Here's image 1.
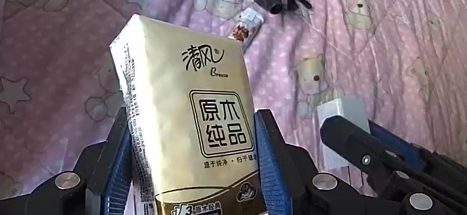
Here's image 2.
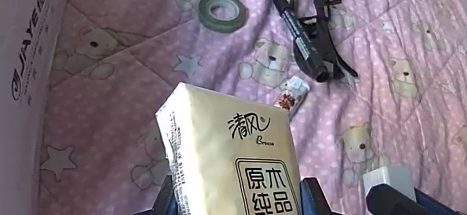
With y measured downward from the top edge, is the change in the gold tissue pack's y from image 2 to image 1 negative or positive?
negative
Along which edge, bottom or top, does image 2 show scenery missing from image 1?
top
